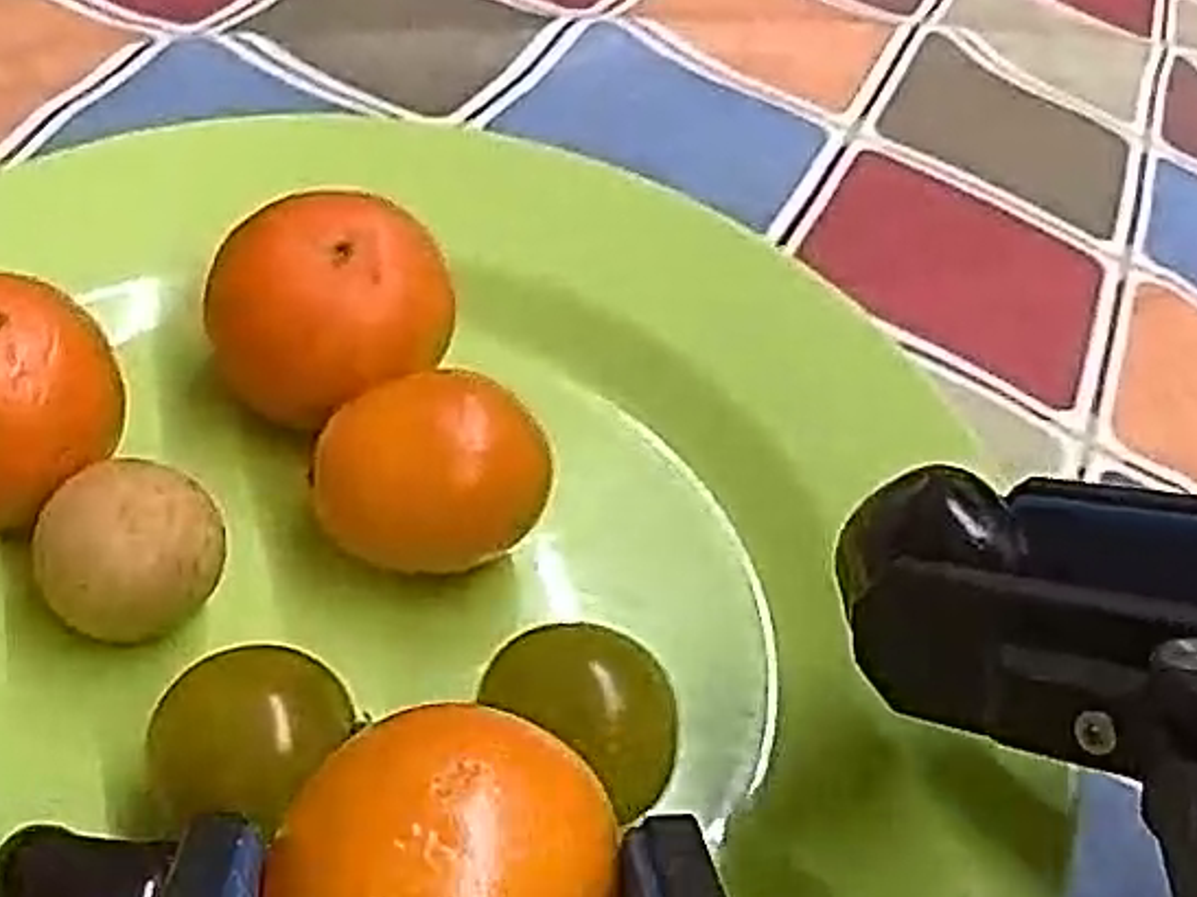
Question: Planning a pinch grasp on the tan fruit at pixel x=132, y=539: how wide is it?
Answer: 2.6 centimetres

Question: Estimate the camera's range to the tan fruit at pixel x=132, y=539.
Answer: 17.5 centimetres

